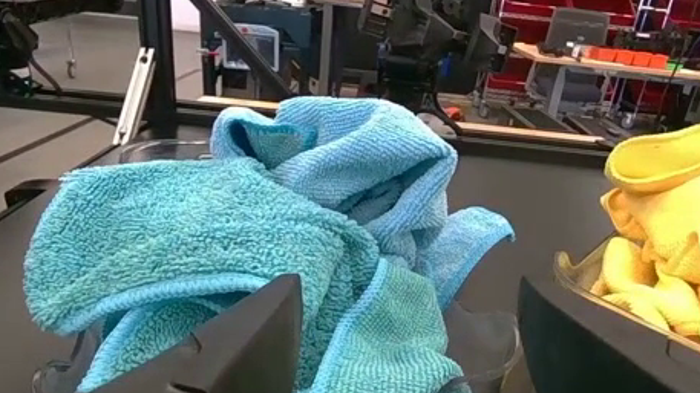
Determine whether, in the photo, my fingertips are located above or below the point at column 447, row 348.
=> Above
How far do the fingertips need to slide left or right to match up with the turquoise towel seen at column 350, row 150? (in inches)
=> Left 0.7 inches
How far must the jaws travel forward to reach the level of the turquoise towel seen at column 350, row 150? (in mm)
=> 119 millimetres
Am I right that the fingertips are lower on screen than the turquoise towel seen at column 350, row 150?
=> Yes
